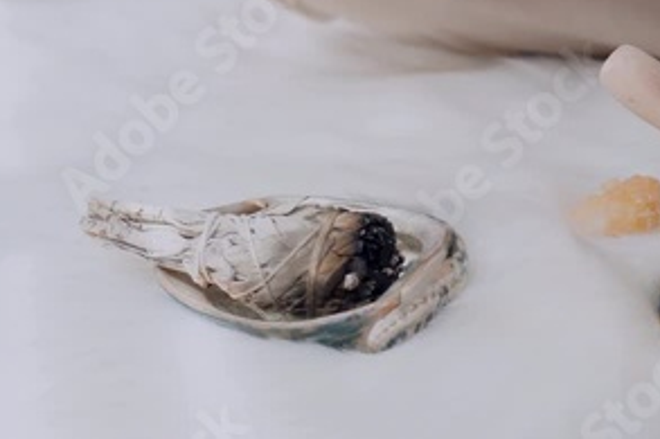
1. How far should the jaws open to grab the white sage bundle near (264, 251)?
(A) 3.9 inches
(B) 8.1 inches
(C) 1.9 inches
C
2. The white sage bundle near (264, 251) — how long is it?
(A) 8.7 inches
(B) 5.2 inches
B
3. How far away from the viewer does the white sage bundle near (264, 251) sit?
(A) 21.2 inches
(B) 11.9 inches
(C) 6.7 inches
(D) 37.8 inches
D
